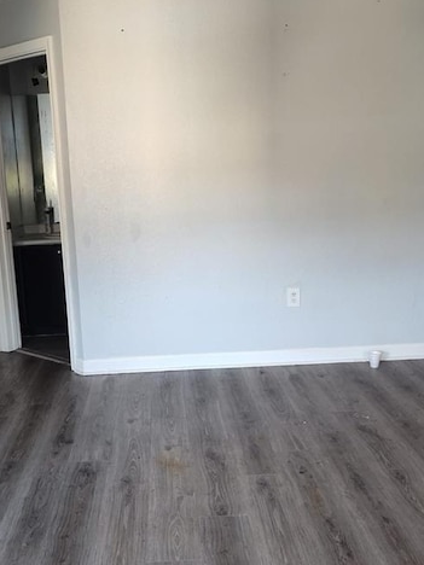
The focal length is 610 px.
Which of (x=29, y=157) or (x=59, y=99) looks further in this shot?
(x=29, y=157)

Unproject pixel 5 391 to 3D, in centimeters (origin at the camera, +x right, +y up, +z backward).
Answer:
(-125, -66, -353)

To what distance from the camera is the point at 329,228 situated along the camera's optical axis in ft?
12.6

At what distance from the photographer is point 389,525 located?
218cm

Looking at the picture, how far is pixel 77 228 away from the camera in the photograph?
3684 mm

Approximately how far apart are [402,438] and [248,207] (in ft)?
5.34

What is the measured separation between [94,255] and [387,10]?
2215 mm

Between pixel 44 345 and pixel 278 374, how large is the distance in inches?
72.1

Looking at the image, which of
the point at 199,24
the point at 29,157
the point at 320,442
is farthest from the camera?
the point at 29,157

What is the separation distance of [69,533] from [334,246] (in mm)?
2445

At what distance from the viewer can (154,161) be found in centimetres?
368

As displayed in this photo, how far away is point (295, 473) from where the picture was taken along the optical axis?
2.55 meters

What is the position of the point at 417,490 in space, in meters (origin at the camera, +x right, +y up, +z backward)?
(0.80, -0.82, -2.43)

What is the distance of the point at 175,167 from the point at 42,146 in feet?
8.14

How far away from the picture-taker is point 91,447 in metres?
2.80

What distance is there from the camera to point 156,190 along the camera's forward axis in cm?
370

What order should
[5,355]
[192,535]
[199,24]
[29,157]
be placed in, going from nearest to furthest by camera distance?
[192,535], [199,24], [5,355], [29,157]

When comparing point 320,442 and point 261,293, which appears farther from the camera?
point 261,293

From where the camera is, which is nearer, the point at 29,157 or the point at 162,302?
the point at 162,302

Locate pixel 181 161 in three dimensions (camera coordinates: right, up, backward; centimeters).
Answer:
(-19, 72, -369)

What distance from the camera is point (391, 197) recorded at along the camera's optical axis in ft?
12.7

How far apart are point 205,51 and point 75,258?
144cm

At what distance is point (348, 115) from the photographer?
3764 mm
